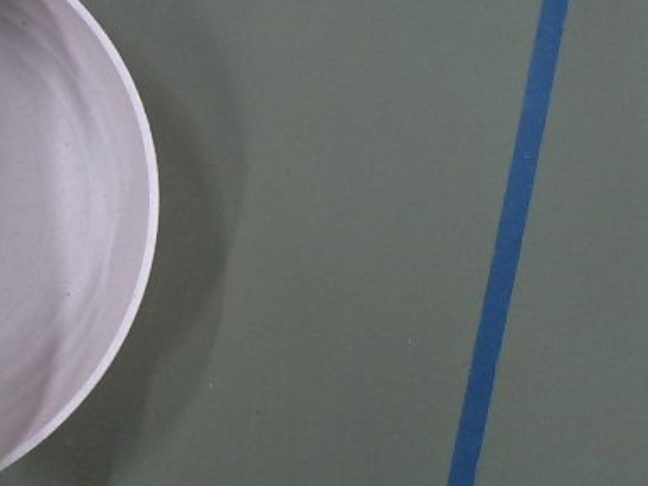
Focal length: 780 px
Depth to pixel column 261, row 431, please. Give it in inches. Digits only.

11.5

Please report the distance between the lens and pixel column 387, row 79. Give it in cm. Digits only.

29.6

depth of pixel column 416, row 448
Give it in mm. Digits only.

295

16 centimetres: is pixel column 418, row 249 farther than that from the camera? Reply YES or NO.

YES.

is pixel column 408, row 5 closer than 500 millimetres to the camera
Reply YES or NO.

YES.

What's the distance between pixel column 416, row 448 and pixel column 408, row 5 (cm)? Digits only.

16.8

